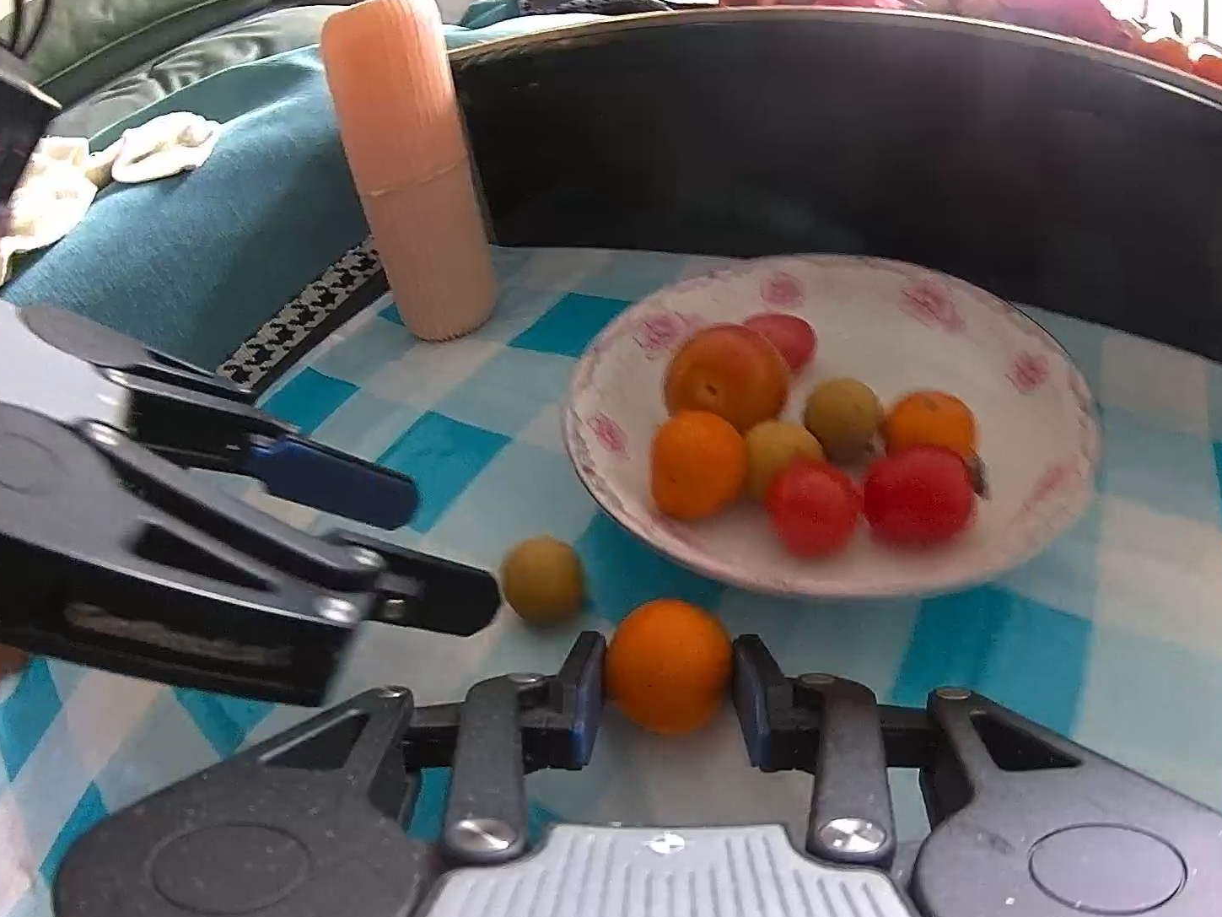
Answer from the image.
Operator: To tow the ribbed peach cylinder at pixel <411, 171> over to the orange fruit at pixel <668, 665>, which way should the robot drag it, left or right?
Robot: right
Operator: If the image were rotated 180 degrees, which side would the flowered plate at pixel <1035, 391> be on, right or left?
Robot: left
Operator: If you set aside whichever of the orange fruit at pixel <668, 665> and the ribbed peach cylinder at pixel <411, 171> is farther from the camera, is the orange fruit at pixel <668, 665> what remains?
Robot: yes
